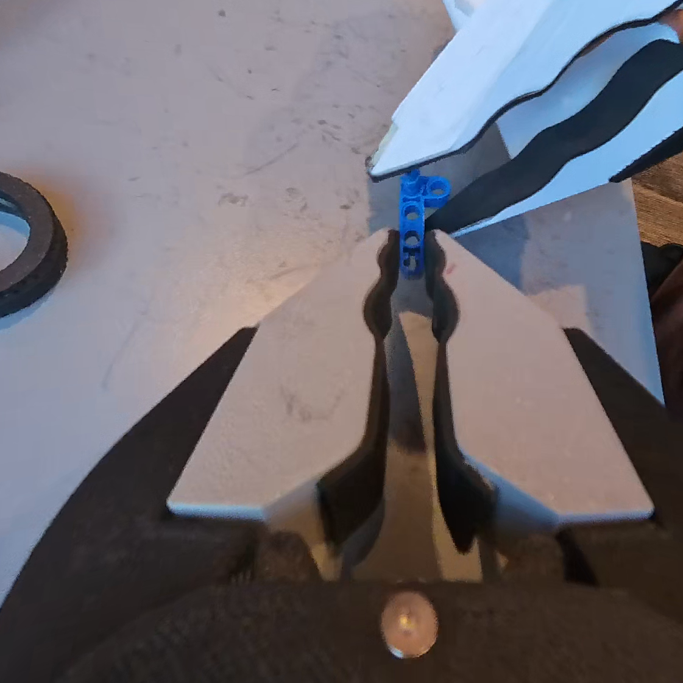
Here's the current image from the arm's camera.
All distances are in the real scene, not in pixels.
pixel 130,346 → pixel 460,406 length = 113 mm.
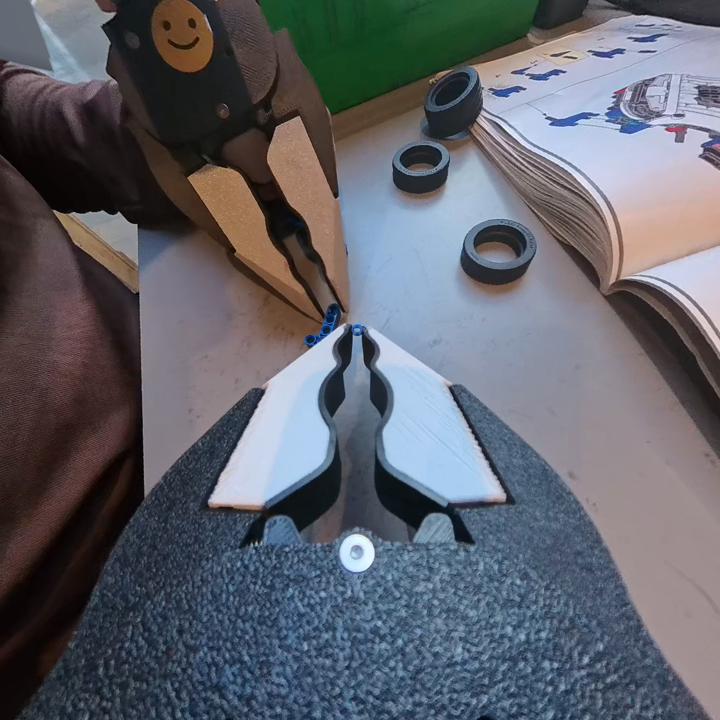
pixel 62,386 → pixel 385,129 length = 319 mm.
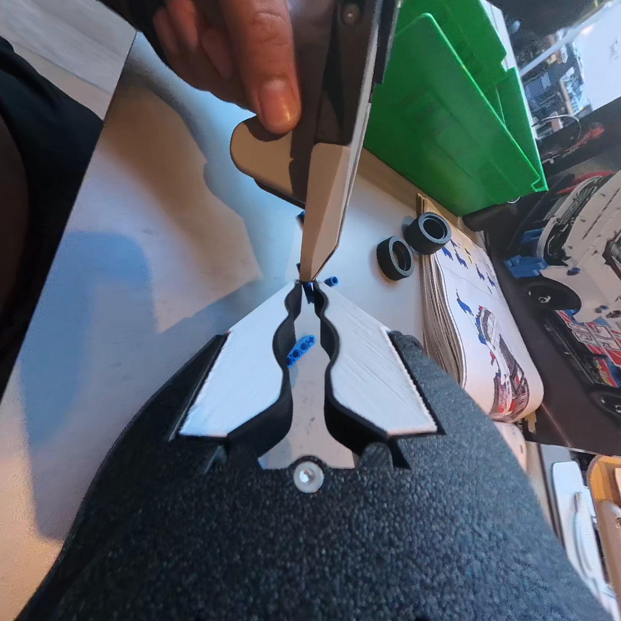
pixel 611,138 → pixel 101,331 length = 597 mm.
